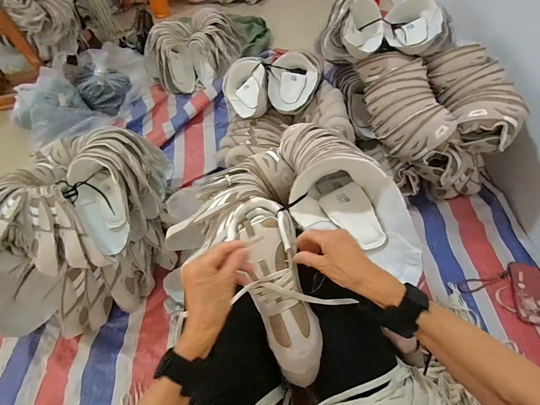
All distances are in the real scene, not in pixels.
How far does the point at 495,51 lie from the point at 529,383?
990 millimetres

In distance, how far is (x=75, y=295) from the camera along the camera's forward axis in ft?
2.17

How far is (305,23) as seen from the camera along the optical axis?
1.59 m

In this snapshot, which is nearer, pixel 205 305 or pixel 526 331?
pixel 205 305

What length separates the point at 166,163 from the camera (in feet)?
2.74

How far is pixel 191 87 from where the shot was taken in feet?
4.01

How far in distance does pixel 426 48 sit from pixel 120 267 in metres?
1.02

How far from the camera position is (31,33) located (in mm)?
1059

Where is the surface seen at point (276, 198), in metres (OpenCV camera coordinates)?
(0.015, -0.010, 0.655)

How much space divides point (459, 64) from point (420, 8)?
9.15 inches

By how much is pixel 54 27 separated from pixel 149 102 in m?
0.44

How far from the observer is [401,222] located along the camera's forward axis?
0.43m

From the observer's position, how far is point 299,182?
47.4 cm

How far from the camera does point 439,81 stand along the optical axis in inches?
30.31

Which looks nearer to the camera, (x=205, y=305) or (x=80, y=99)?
(x=205, y=305)

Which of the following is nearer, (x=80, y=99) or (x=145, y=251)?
(x=145, y=251)

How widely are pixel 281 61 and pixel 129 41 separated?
97.0 centimetres

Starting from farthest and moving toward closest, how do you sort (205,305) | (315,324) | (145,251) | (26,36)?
(26,36) > (145,251) > (315,324) > (205,305)

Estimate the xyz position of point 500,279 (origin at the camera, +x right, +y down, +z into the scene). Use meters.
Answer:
(0.628, 0.209, 0.737)

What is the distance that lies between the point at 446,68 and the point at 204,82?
3.070 feet

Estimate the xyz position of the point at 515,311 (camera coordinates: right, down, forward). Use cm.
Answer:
(62.6, 27.9, 68.8)

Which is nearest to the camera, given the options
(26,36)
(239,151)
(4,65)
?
(239,151)

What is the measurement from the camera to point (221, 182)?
0.64 metres
